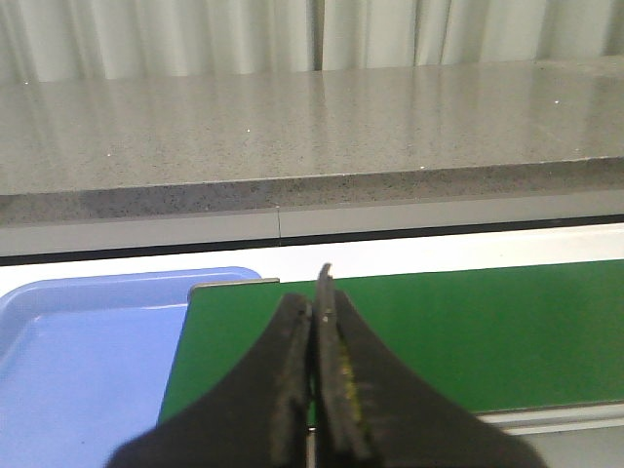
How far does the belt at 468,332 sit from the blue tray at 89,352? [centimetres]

A straight line from the blue tray at 89,352 to the belt at 468,332 would be 33.7 centimetres long.

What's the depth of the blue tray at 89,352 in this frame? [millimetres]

The distance from the camera to the blue tray at 89,352 is 446 millimetres.

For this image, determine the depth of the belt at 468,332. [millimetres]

Along the camera's viewing axis, the belt at 468,332 is 356 millimetres out.

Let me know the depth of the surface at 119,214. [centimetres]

From where the picture was taken, the surface at 119,214 is about 57.0 centimetres away.

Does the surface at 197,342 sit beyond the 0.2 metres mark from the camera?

yes

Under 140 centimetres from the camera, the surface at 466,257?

yes

